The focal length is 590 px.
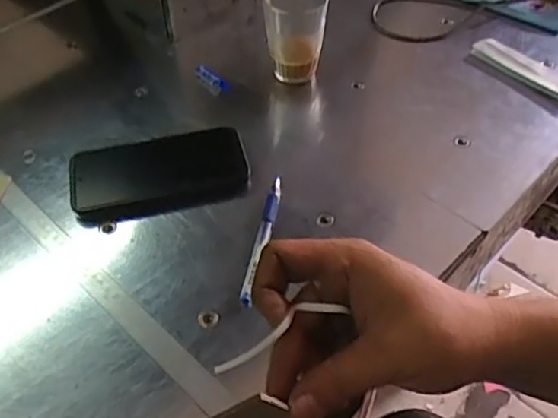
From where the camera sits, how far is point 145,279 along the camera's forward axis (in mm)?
483

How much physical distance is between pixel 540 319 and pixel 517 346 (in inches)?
0.84

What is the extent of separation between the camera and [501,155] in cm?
57.0

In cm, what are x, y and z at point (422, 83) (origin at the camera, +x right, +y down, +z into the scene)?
(15.7, -13.8, 64.3)

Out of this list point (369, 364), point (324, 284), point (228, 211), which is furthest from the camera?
point (228, 211)

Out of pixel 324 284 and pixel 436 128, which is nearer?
pixel 324 284

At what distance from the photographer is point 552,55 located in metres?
0.663

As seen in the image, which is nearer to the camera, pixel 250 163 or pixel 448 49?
pixel 250 163

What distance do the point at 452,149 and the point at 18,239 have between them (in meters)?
0.410

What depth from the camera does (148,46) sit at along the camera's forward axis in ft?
2.330

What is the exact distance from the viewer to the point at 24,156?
56.9 cm

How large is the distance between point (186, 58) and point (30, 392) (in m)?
0.410

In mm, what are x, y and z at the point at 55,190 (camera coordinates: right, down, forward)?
(-206, -17, 544)

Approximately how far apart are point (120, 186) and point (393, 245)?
25.4cm

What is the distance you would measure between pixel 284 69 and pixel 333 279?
0.365 meters

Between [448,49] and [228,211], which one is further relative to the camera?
[448,49]

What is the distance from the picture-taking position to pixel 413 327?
29.5cm

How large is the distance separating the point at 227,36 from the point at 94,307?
1.249 feet

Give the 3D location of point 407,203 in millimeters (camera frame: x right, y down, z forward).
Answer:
(117, -5, 534)

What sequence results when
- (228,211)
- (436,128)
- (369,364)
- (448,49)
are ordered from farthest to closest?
1. (448,49)
2. (436,128)
3. (228,211)
4. (369,364)

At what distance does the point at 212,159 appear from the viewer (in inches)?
21.89

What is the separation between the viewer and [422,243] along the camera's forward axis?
51.6 centimetres

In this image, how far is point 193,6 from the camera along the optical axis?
27.01 inches
